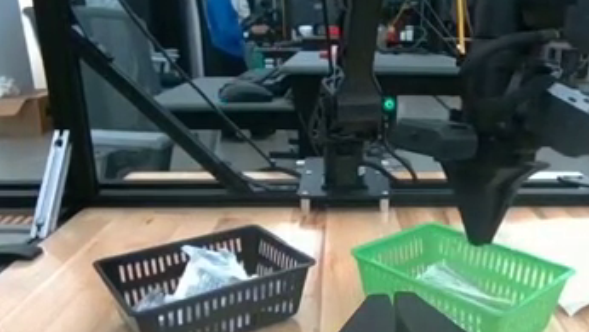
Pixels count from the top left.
point [249, 181] camera distance (millimeters): 801
point [251, 218] depth value (millimeters): 731
estimated 3D distance, point [249, 181] to point [412, 234] (millimeters): 335
z offset point [22, 142] from point [412, 234] (millimeters): 3505
lens-to-point [232, 97] distance (millimeters): 1378
